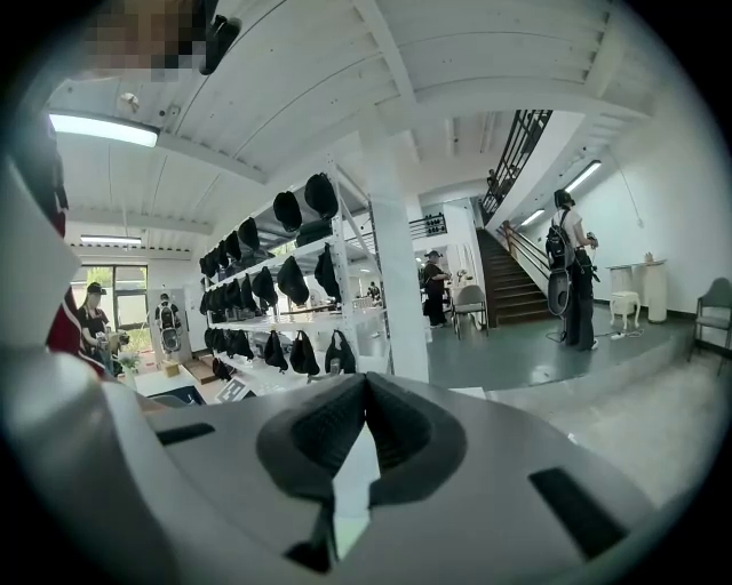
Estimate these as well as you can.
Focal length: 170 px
Q1. What's the range from the camera to the spot at pixel column 482, row 146?
A1. approx. 13.7 ft

Q2. What's the range from the camera to the spot at pixel column 482, row 337?
A2. approx. 7.2 ft

Q3. What's the range from the camera to the spot at pixel column 268, row 187?
A3. approx. 6.0 ft

Q4. What's the range from the camera to the spot at pixel column 382, row 198?
A4. approx. 3.8 ft

Q5. What's the range from the camera to the spot at pixel column 374, row 194?
A5. approx. 3.9 ft

